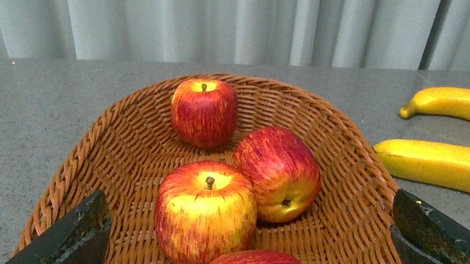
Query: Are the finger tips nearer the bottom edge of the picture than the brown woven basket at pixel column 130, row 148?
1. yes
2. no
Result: 1. yes
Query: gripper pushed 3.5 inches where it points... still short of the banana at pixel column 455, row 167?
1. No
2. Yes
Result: 2. Yes
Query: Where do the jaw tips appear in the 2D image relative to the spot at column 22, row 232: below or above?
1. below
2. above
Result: 2. above
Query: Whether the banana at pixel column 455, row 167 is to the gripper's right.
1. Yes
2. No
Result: 1. Yes
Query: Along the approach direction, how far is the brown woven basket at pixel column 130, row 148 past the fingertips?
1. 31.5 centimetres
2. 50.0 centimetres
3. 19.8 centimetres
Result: 3. 19.8 centimetres
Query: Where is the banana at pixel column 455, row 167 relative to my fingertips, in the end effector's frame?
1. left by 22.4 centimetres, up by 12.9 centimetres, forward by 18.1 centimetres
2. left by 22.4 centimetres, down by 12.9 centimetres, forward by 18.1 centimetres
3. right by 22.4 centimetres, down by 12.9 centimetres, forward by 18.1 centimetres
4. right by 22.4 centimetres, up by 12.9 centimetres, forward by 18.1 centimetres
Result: 3. right by 22.4 centimetres, down by 12.9 centimetres, forward by 18.1 centimetres
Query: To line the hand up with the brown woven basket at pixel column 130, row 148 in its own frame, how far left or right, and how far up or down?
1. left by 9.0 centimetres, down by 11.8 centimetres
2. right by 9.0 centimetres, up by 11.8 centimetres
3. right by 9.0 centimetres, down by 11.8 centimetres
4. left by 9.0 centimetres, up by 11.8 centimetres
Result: 1. left by 9.0 centimetres, down by 11.8 centimetres
